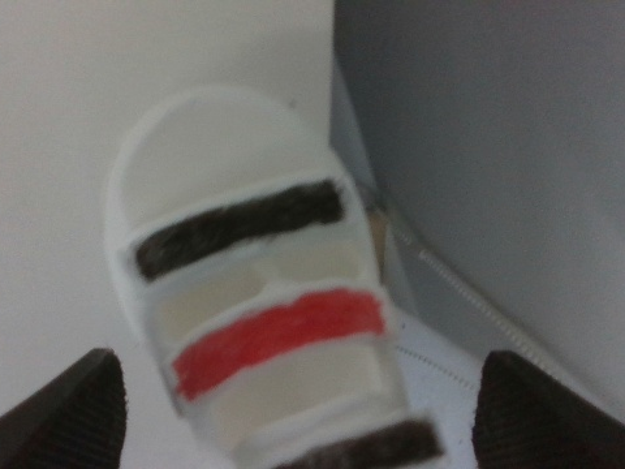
Work out which of point (106, 416) and point (263, 362) is closer to the camera.
Answer:
Point (106, 416).
Tell me the distance from the viewpoint to point (82, 400).
Answer:
Roughly 3.7 inches.
Estimate, in the real 3D scene, the distance from point (503, 382) to point (104, 57).
Answer:
Roughly 4.6 inches.
Could you estimate how far point (104, 57) is from the camera?
Answer:
Roughly 5.7 inches.
